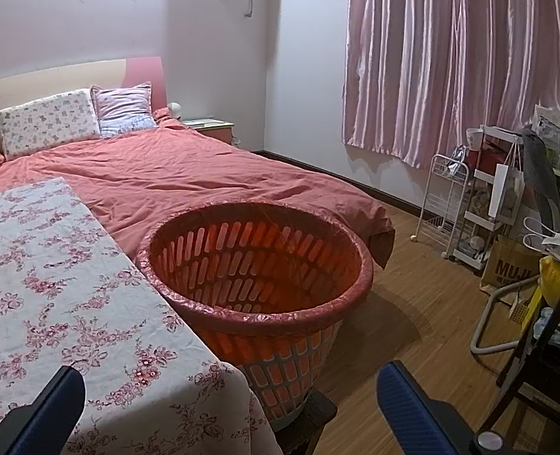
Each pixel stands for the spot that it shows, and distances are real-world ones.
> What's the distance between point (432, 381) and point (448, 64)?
about 1.930 meters
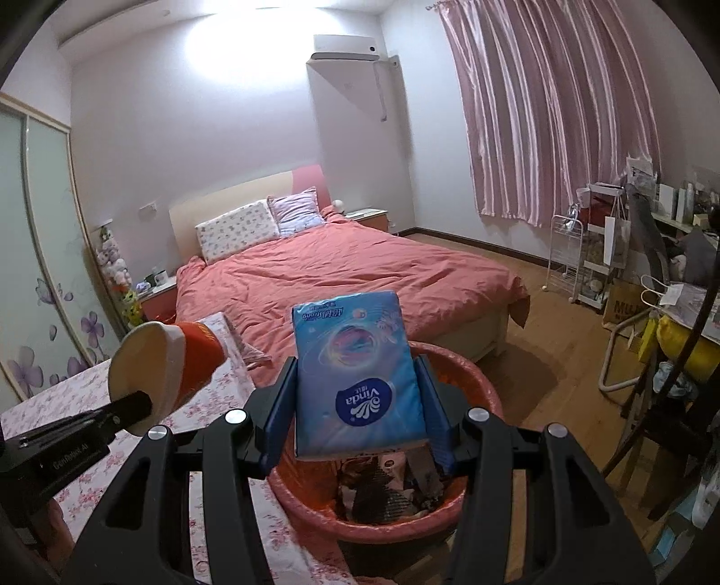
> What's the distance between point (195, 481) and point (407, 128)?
about 3.361 meters
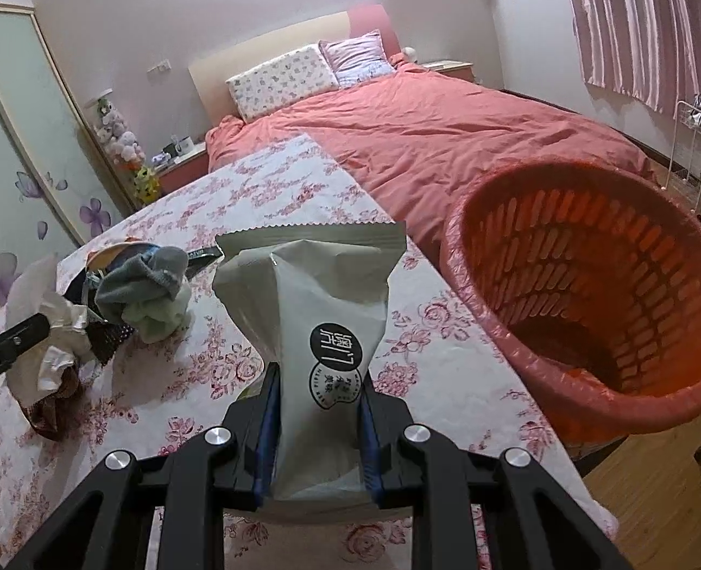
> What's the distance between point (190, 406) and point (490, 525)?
about 0.171 meters
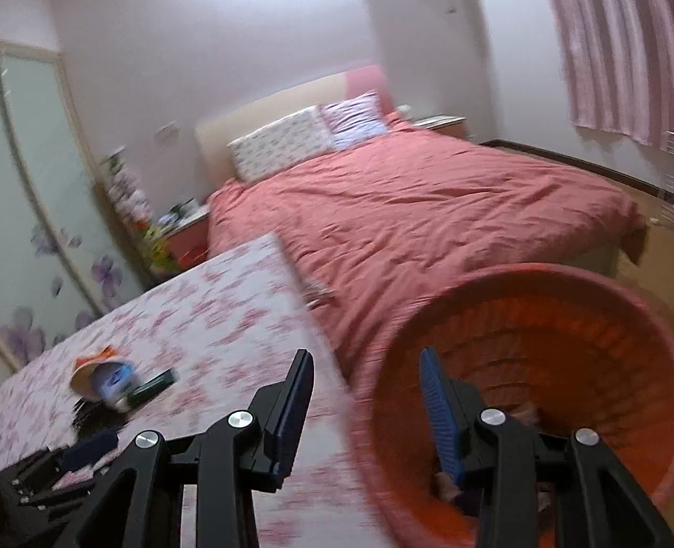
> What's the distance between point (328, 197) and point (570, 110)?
about 1.954 meters
